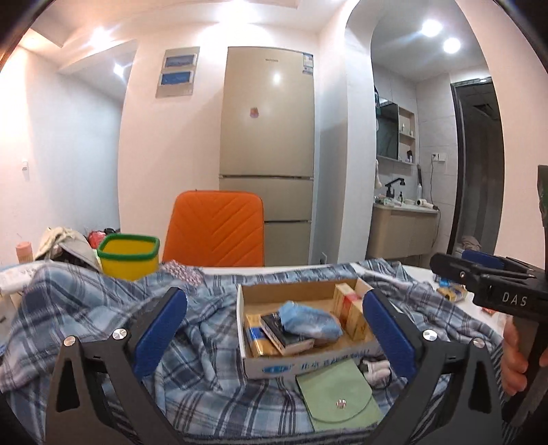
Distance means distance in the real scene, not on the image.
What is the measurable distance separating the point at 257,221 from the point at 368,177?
970 millimetres

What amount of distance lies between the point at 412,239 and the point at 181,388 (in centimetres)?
183.1

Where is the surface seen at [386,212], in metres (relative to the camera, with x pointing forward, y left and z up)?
(1.352, -0.816, 0.115)

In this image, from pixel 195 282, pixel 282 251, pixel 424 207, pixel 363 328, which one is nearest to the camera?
pixel 363 328

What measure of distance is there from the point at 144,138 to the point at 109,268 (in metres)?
1.473

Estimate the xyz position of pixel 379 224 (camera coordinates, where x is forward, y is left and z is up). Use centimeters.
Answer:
(141.4, -78.6, 3.3)

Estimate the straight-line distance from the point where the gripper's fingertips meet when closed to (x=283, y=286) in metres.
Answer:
0.257

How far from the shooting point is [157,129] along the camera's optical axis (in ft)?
4.402

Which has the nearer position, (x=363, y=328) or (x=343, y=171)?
(x=363, y=328)

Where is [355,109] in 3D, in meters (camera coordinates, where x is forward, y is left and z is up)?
(1.160, -0.549, 0.792)

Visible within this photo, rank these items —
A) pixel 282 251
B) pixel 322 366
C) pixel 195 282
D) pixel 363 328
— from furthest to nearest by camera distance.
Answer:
pixel 282 251, pixel 195 282, pixel 363 328, pixel 322 366

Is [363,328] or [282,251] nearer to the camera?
[363,328]

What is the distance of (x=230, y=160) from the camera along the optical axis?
1039 mm

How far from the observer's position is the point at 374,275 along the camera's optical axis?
0.457 meters

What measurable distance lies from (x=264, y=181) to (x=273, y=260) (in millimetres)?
449

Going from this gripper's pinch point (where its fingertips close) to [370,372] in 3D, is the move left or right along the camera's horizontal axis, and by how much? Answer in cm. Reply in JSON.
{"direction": "right", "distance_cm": 11.5}

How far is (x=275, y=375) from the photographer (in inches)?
7.84

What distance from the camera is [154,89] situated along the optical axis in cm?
123.8

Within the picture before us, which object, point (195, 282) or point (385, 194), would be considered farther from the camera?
point (385, 194)

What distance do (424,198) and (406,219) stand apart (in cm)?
71.2

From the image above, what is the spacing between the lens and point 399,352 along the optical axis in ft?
0.208

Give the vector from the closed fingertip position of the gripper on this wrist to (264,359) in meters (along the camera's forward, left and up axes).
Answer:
(0.060, 0.009, -0.104)

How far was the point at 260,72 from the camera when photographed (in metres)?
0.939

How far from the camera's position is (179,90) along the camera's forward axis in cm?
128.9

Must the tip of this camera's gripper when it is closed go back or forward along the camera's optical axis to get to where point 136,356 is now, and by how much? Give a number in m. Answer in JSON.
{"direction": "back", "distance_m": 0.076}

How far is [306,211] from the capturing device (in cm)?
118.6

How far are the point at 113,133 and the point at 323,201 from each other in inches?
129.78
